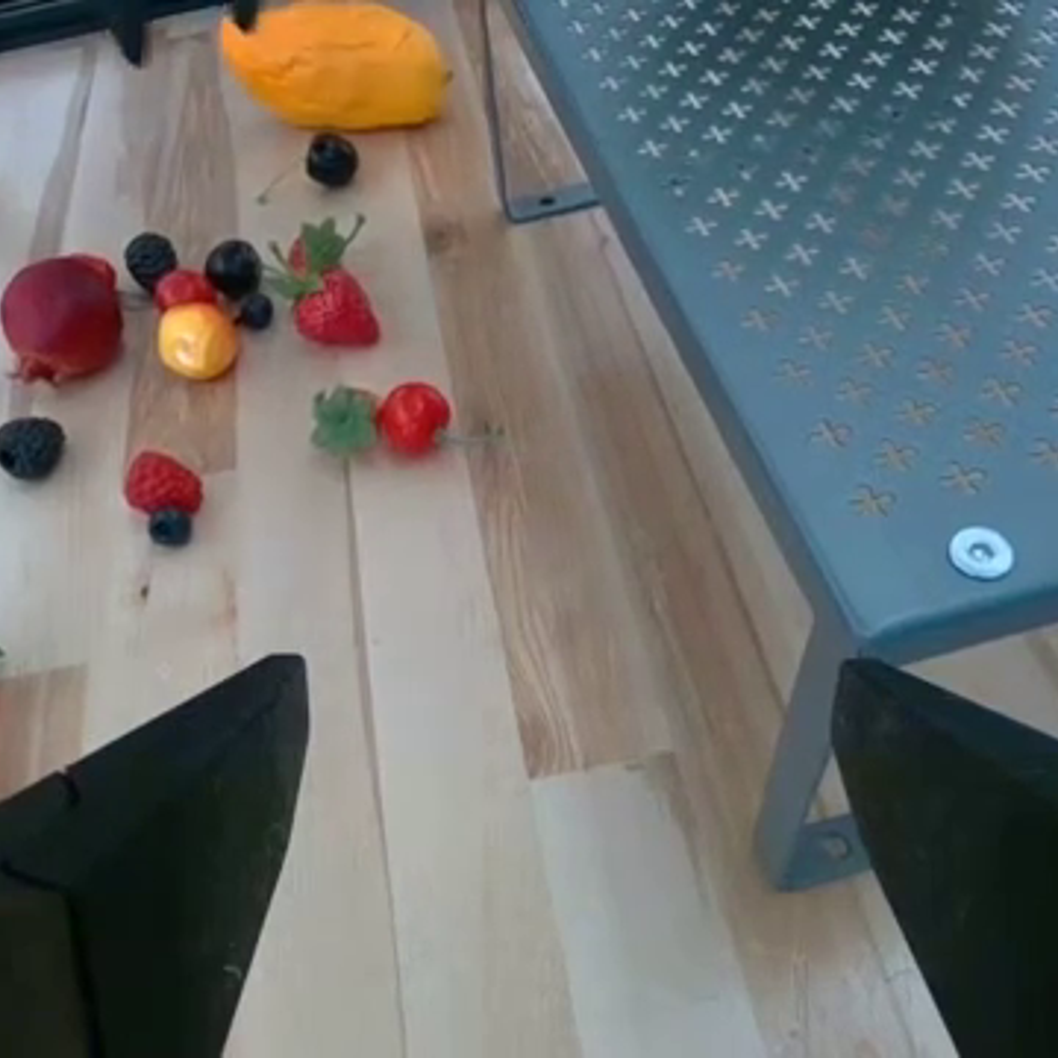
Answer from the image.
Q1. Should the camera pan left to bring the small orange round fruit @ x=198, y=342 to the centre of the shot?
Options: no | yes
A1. yes

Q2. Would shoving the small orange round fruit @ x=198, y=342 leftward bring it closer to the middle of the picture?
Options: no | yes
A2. no

